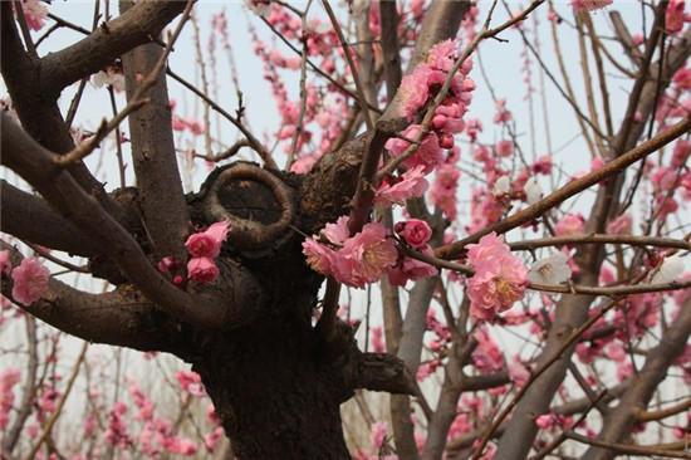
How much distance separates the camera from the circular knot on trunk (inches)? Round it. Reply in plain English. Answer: Its depth is about 28 inches.
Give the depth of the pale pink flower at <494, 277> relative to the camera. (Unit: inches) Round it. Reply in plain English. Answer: I'd estimate 24 inches.
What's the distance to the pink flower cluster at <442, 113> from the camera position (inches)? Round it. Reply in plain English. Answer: Roughly 24 inches from the viewpoint.
